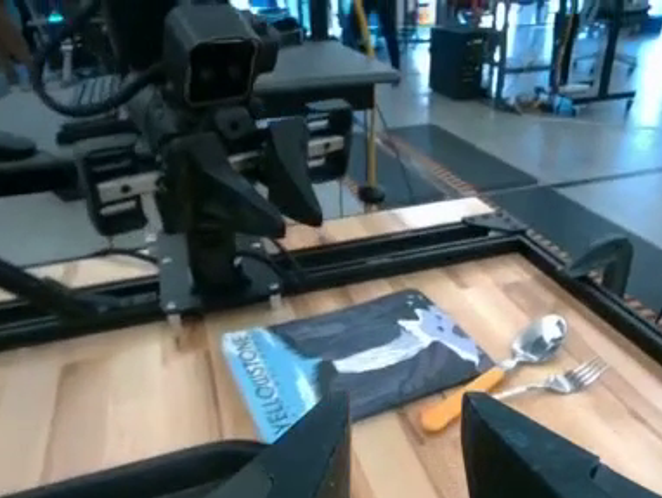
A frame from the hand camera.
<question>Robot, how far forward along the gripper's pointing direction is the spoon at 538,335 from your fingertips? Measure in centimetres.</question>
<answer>37.8 cm.</answer>
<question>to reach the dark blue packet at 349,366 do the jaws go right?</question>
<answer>No.</answer>
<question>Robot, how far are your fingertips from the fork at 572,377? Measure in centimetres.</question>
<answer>41.7 cm.</answer>
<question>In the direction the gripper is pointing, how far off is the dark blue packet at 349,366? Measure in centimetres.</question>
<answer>35.9 cm.</answer>
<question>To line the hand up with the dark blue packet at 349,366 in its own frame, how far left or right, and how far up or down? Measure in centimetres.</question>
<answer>2.0 cm left and 16.4 cm down.</answer>
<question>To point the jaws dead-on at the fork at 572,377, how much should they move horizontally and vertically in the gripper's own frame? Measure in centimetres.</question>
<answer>17.4 cm right and 16.5 cm down.</answer>
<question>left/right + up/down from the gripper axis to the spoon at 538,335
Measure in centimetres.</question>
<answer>15.2 cm right and 14.2 cm down.</answer>
